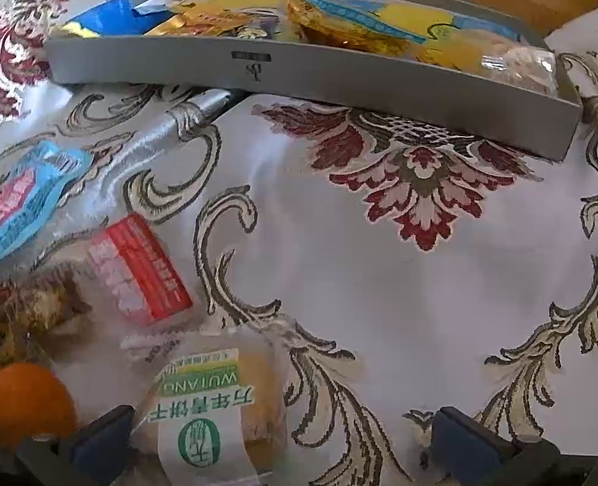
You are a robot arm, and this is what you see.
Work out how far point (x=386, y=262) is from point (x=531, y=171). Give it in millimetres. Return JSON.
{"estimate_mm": 95}

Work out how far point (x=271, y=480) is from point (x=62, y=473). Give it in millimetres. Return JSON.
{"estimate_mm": 74}

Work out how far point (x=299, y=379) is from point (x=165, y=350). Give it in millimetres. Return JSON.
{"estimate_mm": 54}

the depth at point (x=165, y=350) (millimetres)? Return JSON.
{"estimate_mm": 168}

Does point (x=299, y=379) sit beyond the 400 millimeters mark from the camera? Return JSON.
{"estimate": false}

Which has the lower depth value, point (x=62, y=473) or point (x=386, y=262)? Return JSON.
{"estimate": "point (x=62, y=473)"}

